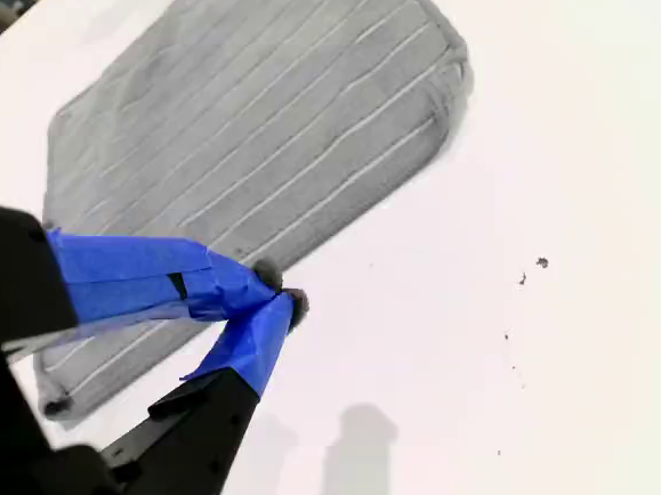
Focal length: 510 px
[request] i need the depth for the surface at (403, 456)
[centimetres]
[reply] Roughly 17.6 cm.
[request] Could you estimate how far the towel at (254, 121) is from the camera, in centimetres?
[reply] Roughly 28.3 cm.
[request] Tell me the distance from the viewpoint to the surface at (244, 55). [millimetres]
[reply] Roughly 311 mm.
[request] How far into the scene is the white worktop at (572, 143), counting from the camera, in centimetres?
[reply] Roughly 18.4 cm.
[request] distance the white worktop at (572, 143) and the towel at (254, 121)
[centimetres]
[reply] Roughly 16.5 cm.
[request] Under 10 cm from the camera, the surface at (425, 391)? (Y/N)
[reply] N.
